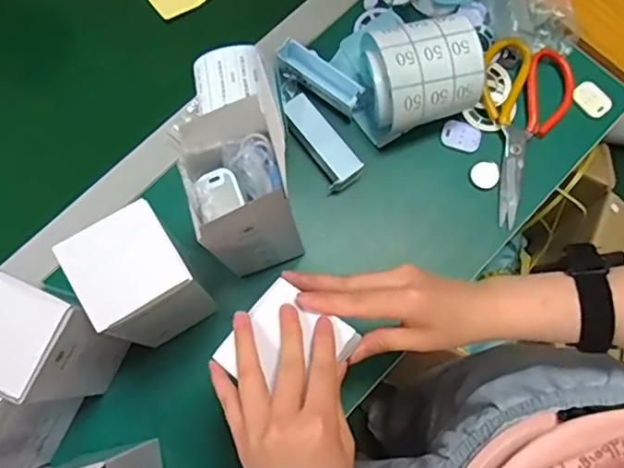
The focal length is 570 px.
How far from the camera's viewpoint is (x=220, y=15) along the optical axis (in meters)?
1.163

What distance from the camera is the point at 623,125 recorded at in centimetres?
134.4

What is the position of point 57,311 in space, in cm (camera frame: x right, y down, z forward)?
(-17.0, 5.2, 38.5)

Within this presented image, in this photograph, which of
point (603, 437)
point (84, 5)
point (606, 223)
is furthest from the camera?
point (84, 5)

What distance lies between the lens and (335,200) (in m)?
0.587

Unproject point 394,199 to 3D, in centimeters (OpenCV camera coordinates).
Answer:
(8.5, -3.5, 58.2)

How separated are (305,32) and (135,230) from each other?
413 millimetres

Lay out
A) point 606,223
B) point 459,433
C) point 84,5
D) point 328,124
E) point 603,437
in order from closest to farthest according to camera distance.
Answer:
point 603,437, point 459,433, point 328,124, point 606,223, point 84,5

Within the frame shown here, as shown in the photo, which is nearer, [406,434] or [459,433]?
[459,433]

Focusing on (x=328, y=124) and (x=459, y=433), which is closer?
(x=459, y=433)

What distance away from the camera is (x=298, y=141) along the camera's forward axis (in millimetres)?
586

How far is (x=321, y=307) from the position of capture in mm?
377

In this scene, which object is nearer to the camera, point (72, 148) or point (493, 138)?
point (493, 138)

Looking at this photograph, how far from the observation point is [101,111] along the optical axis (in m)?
1.248

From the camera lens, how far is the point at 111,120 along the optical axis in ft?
4.125

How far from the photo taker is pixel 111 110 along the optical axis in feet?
4.102

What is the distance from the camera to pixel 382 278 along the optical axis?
392 millimetres

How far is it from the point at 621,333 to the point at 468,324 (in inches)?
4.20

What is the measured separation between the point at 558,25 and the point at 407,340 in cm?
41.4

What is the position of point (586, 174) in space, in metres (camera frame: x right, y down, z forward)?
(0.447, -0.097, 0.921)

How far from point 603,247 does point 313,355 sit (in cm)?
77.9

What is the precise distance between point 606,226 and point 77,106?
1064 millimetres

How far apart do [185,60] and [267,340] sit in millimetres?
971
